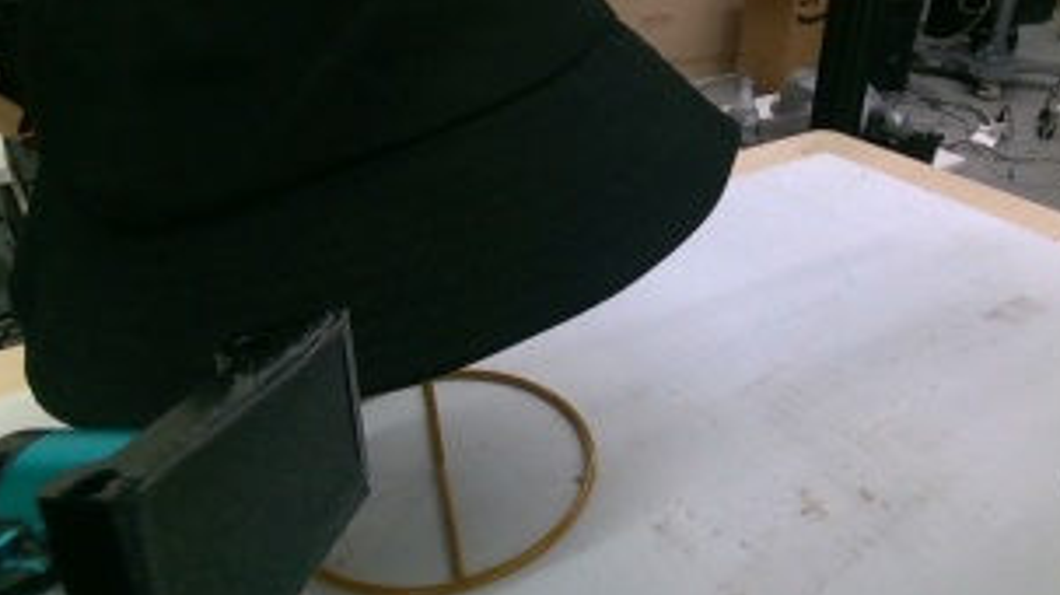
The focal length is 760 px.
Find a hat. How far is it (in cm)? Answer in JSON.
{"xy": [365, 124], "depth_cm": 22.1}
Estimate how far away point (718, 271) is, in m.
0.583
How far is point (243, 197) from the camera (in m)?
0.222
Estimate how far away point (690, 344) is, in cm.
49.6
